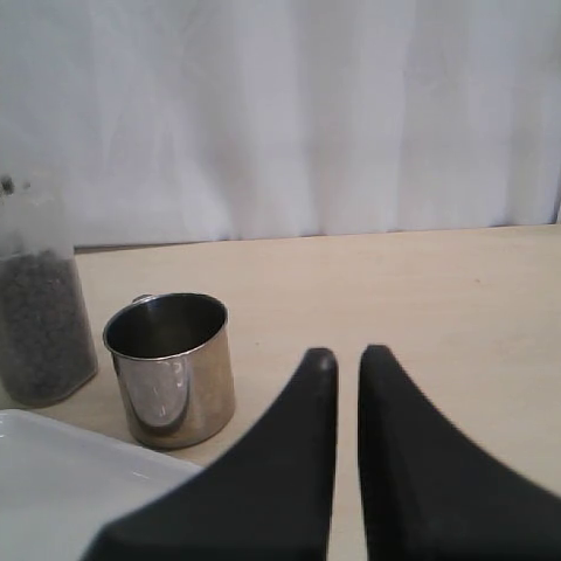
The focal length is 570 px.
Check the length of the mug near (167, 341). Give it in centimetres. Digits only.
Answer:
11.0
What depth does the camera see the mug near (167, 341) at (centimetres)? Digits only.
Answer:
44.1
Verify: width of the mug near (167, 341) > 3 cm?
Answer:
yes
